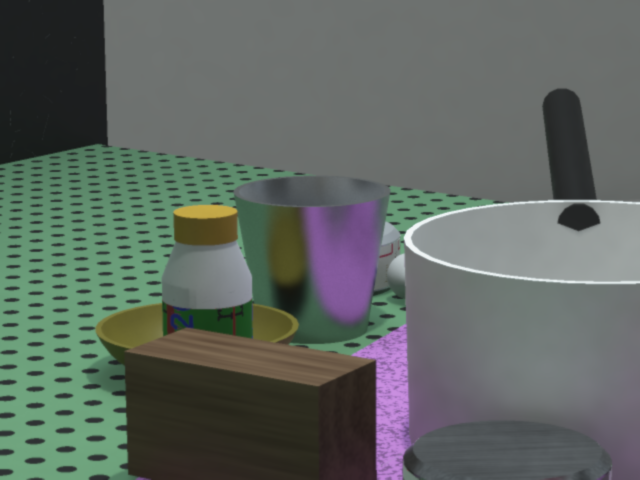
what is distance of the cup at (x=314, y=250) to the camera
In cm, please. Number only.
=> 114.6
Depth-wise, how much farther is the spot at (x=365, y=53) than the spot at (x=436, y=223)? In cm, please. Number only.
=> 369.9
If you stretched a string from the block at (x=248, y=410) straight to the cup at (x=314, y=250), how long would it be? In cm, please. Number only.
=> 24.8
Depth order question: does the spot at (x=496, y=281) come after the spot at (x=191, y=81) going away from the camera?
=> No.
